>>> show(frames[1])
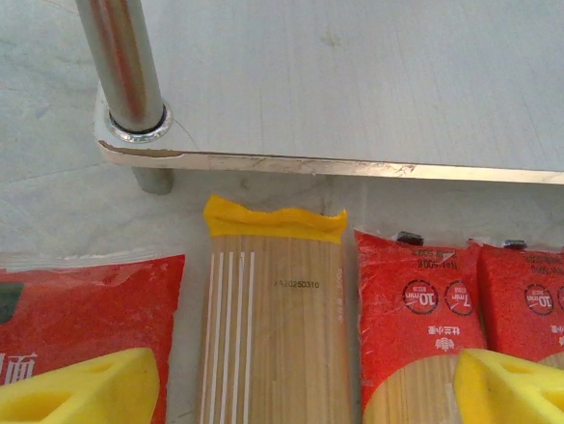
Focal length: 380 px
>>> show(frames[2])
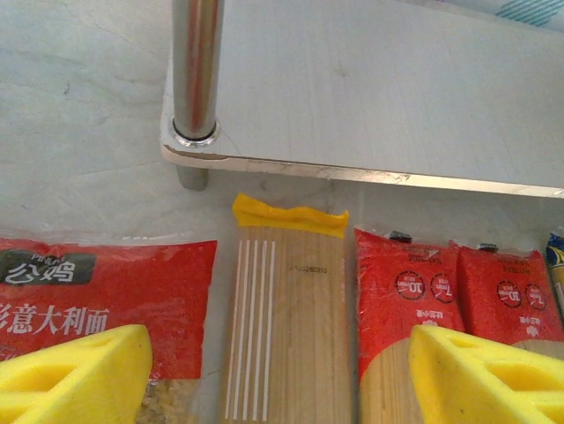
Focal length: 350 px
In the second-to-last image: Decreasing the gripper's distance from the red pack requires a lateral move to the right.
